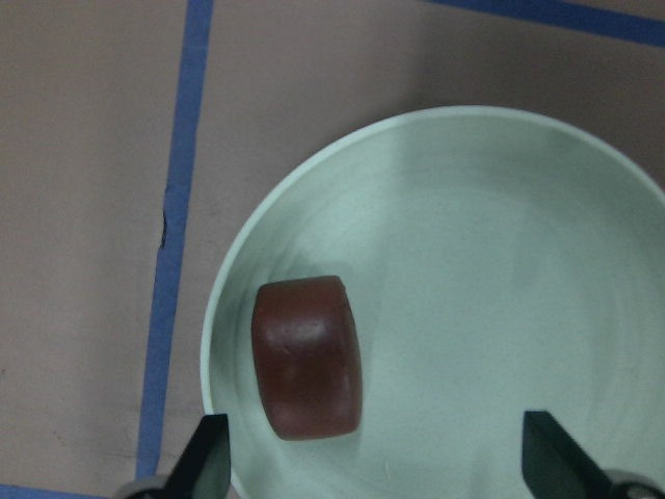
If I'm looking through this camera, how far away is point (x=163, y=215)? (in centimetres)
The camera is 19.8 cm from point (x=163, y=215).
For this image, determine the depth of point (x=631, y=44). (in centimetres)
Roughly 19.2 cm.
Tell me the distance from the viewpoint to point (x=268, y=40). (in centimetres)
Close to 18.9 cm.
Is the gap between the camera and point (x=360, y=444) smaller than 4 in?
No
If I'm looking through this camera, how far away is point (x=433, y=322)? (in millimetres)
Point (x=433, y=322) sits about 204 mm away.
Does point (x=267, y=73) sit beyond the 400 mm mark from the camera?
No
